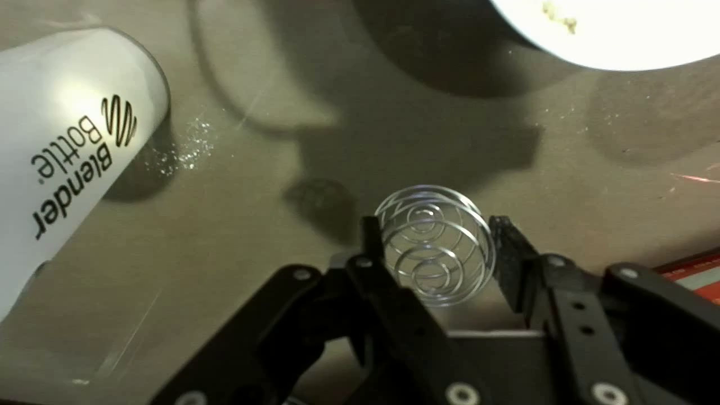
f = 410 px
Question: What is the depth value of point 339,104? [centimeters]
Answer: Somewhere near 26.0 centimeters.

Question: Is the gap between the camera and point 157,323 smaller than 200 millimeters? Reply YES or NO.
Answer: NO.

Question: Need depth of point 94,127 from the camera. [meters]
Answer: Estimated at 0.187 meters.

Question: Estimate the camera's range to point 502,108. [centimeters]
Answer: The camera is 25.9 centimeters from point 502,108.

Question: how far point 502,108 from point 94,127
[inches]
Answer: The distance is about 8.8 inches.

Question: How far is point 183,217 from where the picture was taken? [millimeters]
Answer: Around 320 millimeters.

